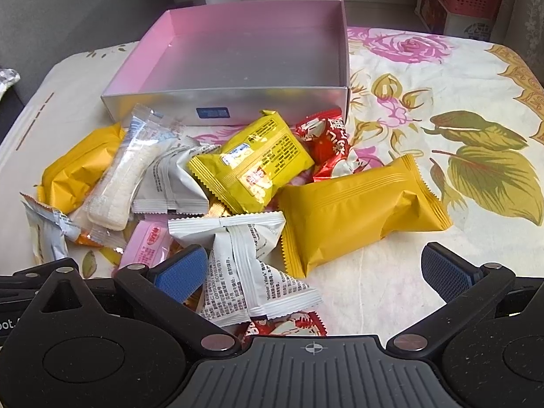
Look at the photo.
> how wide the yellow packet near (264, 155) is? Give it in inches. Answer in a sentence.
A gripper closing on the yellow packet near (264, 155) needs an opening of about 2.0 in.
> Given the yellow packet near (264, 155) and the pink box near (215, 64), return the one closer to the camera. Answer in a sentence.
Between the yellow packet near (264, 155) and the pink box near (215, 64), the lens is nearest to the yellow packet.
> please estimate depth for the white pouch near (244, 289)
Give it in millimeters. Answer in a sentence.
Seen from the camera, the white pouch near (244, 289) lies at a depth of 168 mm.
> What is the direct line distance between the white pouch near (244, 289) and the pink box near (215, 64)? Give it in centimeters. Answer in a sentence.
Measured in 3D, the distance from the white pouch near (244, 289) to the pink box near (215, 64) is 29.2 cm.
